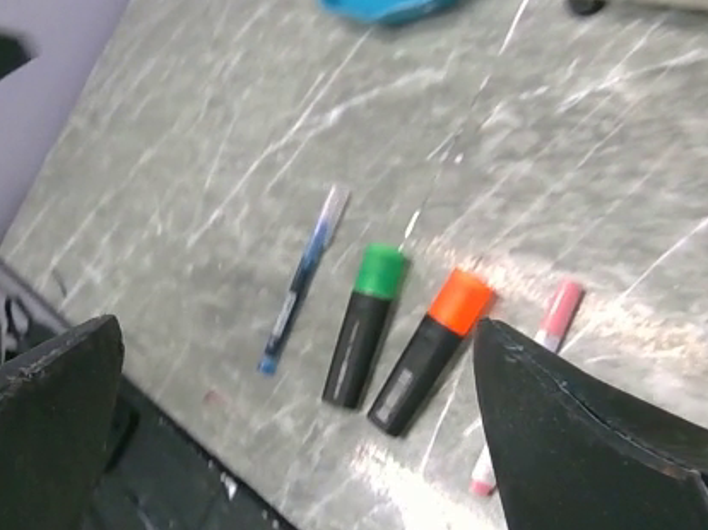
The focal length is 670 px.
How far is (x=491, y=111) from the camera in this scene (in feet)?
1.43

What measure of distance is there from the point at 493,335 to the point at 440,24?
39.6 centimetres

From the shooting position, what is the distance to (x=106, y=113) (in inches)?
27.91

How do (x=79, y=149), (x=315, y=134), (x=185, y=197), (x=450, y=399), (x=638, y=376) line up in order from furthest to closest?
(x=79, y=149)
(x=185, y=197)
(x=315, y=134)
(x=450, y=399)
(x=638, y=376)

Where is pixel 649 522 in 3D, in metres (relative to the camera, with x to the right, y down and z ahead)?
(0.031, 0.027, 0.073)

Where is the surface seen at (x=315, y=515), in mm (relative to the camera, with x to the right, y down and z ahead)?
(-24, 154, 414)

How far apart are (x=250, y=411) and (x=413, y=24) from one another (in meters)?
0.31

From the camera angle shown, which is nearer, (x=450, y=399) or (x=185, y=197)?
(x=450, y=399)

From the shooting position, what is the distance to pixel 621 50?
0.40 metres

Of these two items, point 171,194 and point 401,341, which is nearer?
point 401,341

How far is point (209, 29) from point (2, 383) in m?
0.61

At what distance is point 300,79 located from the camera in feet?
1.81

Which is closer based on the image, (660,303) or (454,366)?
(660,303)

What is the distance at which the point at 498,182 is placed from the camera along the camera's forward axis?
418mm

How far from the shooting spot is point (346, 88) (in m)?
0.52

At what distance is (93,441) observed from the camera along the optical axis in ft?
0.43

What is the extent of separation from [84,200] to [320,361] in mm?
366

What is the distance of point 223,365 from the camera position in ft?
1.63

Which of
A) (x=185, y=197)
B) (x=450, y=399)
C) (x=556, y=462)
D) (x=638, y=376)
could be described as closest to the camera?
(x=556, y=462)

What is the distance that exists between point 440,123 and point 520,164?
0.07 meters

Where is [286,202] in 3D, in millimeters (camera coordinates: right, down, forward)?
(-52, -48, 513)

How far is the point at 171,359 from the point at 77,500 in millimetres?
417

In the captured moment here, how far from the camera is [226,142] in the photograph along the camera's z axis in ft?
1.89
